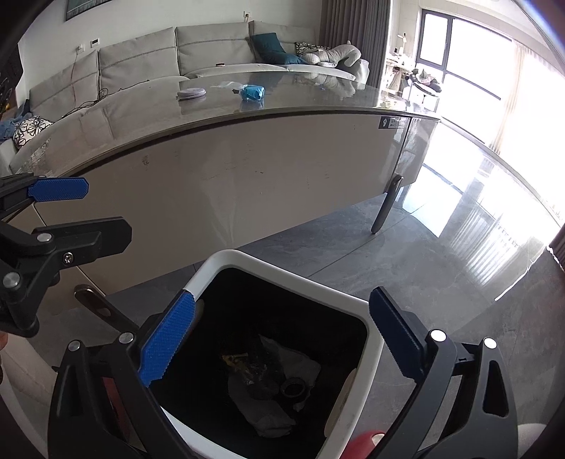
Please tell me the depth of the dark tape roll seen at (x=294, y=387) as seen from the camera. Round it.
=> ~31 cm
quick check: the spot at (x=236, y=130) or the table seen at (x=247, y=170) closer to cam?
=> The spot at (x=236, y=130)
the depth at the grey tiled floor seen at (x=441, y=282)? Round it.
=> ~54 cm
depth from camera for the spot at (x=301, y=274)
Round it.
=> ~56 cm
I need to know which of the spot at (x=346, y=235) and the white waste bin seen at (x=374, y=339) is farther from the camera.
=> The spot at (x=346, y=235)
